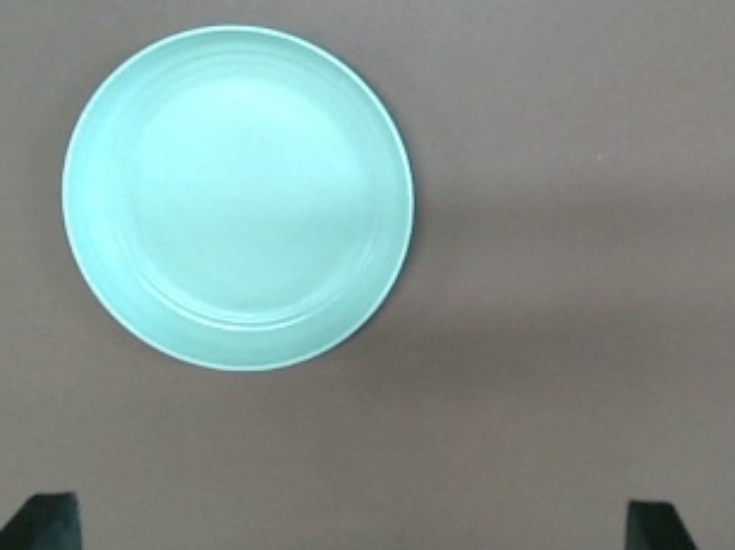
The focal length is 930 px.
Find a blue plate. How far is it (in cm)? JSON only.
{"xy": [238, 173], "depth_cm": 53.8}
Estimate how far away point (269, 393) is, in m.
0.57
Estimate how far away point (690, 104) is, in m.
0.53
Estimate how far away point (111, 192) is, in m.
0.54
